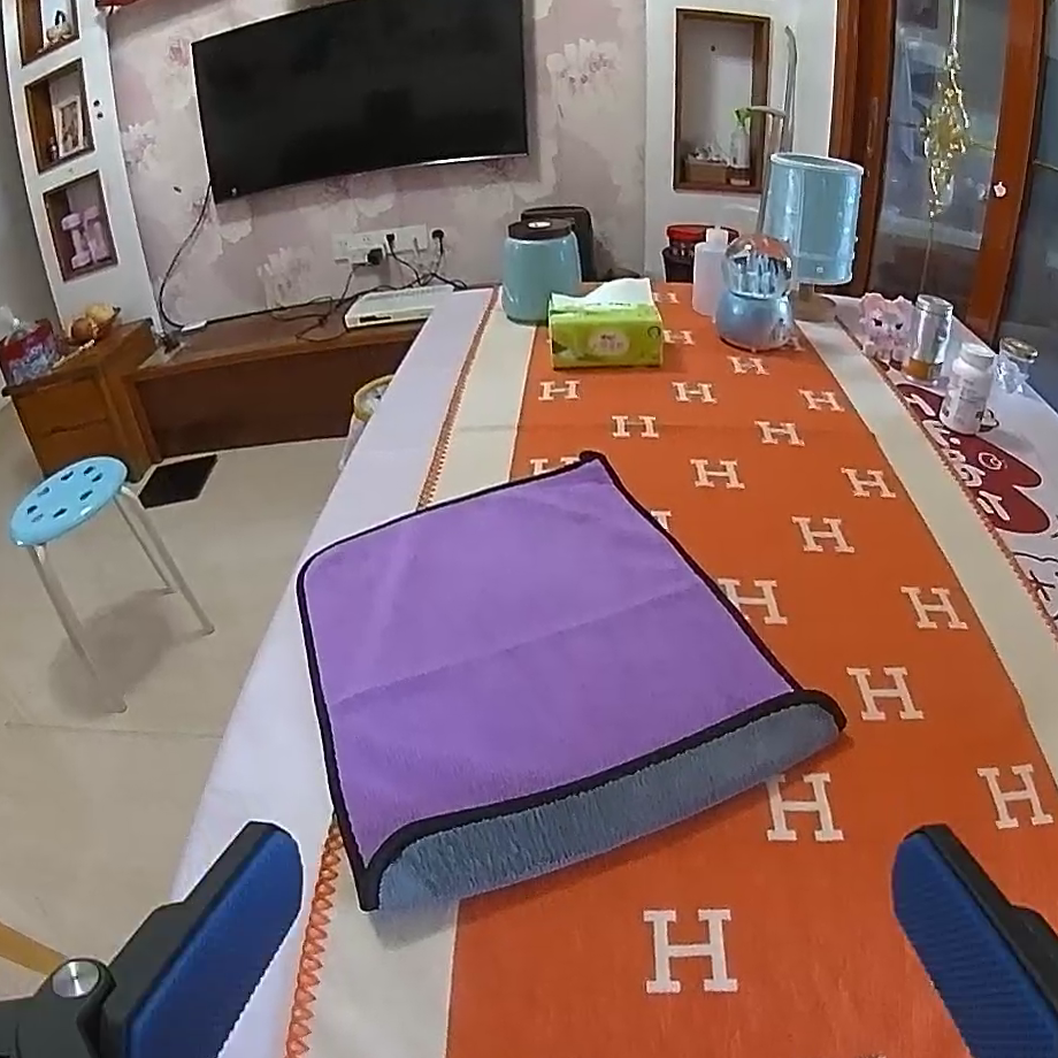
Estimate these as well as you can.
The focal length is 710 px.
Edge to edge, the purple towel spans thirty centimetres.
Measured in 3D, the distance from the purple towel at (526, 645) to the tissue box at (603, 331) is forty-seven centimetres.
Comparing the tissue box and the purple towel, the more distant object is the tissue box.
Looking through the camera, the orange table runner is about thirty-three centimetres away.
